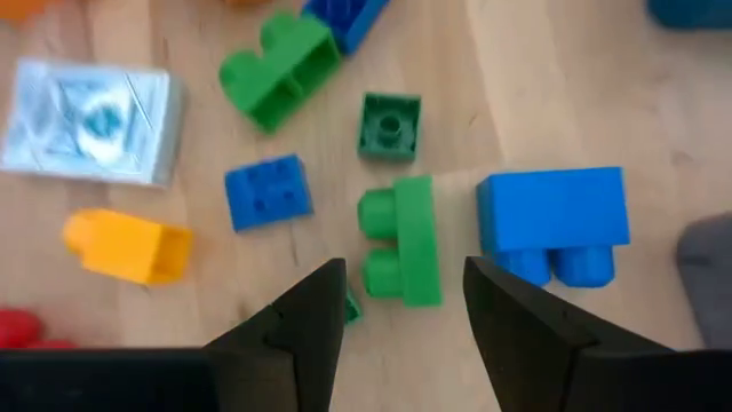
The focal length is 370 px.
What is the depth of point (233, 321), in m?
0.205
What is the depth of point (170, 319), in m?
0.206
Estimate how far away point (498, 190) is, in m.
0.174
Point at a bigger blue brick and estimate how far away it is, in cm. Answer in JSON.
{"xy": [555, 224], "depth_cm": 17.1}
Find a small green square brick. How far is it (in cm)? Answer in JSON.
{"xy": [389, 124], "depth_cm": 19.5}
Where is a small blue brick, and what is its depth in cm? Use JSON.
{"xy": [265, 190], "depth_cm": 19.5}
